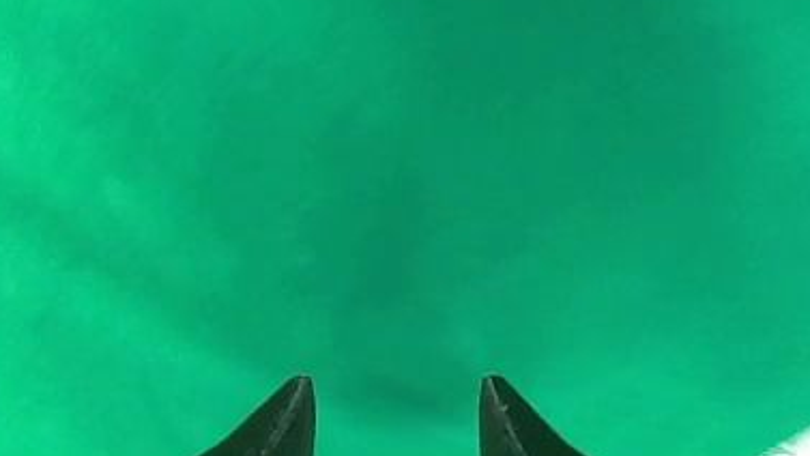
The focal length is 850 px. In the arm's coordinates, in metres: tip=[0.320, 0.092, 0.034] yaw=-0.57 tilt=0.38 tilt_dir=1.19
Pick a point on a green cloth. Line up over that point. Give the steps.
Green cloth: at (155, 87)
Where the gripper would land: (404, 325)
Offset right in the picture: about -0.044 m
Offset up in the picture: about 0.048 m
Picture right, in the arm's axes = (cos(yaw), sin(yaw)) = (cos(-0.57), sin(-0.57)) = (0.842, -0.540)
Picture up, in the arm's axes = (-sin(yaw), cos(yaw)) = (0.540, 0.842)
Move = offset right * picture right + offset up * picture up = -0.044 * (0.842, -0.540) + 0.048 * (0.540, 0.842) = (-0.011, 0.064) m
Goal = tip + move = (0.320, 0.092) + (-0.011, 0.064) = (0.309, 0.156) m
Distance to move = sqrt((-0.011)^2 + 0.064^2) = 0.065 m
Already lined up (within 0.02 m)? 0.065 >= 0.02, so no
